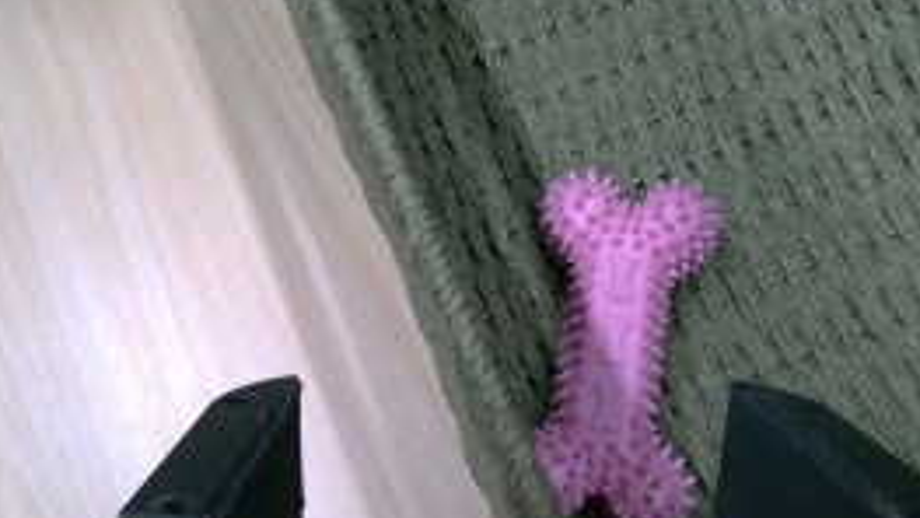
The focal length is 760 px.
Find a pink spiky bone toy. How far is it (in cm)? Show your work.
Pixel: (624, 365)
Opposite edges: (605, 502), (632, 199)
Apparent size = √((632 − 605)² + (502 − 199)²) = 304 px
Real size ≈ 9.7 cm
Distance = focal length × real size / apparent size = 760 × 9.7 / 304 = 24.2 cm
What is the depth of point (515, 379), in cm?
26.0
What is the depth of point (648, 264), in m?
0.239
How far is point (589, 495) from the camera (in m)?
0.226
